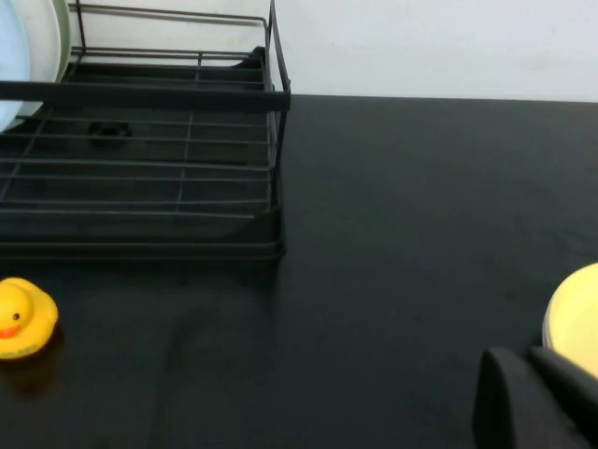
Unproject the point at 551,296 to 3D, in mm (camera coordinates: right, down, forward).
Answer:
(193, 45, 433)

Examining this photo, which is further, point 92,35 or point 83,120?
point 92,35

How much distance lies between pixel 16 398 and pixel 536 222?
42.5 cm

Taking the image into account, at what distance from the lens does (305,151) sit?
0.564m

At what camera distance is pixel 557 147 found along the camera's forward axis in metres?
0.614

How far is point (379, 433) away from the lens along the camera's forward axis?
1.077 ft

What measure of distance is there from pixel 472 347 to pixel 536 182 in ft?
0.790

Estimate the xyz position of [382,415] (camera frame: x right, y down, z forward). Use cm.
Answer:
(5.1, 10.6, 33.7)

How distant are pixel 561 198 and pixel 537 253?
0.097m

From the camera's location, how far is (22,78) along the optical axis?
48.2 centimetres

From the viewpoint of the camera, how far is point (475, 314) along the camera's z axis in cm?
41.0

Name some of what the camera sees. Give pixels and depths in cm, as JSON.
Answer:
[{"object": "rack", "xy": [141, 94], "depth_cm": 33.8}]

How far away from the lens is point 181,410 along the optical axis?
32.7 cm

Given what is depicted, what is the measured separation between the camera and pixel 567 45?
714 millimetres

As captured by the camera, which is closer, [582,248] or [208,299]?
[208,299]

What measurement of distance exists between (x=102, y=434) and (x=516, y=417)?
27.4 centimetres

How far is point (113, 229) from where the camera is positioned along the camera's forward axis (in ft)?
1.398

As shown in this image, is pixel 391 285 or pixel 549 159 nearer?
pixel 391 285
